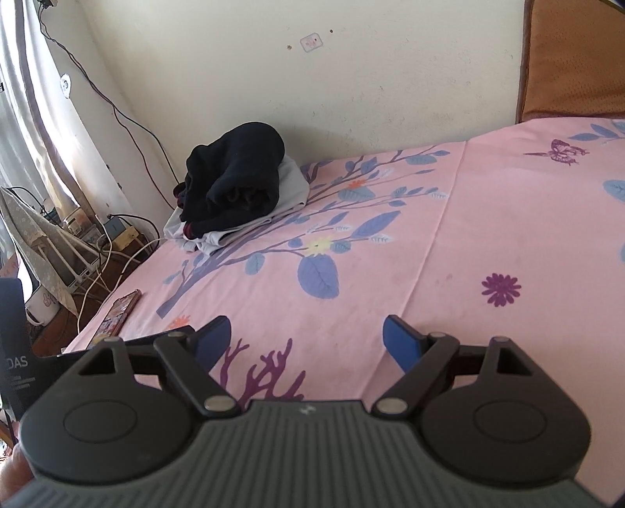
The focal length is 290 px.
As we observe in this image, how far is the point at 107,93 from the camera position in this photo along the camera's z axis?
0.592 m

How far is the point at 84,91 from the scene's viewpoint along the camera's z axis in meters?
0.542

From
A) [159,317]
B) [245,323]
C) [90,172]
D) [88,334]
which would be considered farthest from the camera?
[90,172]

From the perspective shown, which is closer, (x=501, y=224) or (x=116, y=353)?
(x=116, y=353)

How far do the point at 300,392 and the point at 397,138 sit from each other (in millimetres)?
388

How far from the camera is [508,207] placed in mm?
189

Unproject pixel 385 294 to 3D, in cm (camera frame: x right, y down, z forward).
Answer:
(5.5, 2.9, 18.8)

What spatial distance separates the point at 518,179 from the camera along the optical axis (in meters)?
0.206

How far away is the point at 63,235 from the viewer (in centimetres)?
59.0

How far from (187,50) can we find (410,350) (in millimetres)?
633

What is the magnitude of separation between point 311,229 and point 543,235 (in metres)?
0.232

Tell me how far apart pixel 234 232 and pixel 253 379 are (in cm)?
26.3

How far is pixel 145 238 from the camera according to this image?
728mm

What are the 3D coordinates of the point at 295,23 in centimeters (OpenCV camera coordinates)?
(-1.2, -34.8, 34.8)

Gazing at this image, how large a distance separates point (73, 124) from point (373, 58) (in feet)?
2.663

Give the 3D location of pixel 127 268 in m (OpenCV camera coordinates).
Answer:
(-0.469, 0.047, 0.674)

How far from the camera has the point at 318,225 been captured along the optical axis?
0.324 metres

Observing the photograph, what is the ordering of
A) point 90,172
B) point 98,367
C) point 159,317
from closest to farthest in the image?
point 98,367, point 159,317, point 90,172

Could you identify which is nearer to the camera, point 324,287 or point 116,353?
point 116,353

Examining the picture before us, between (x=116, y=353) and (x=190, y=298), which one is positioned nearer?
(x=116, y=353)

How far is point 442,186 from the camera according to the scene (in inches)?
10.71

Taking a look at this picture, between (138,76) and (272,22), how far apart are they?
425 mm

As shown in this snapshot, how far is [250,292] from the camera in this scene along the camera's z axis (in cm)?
27.2
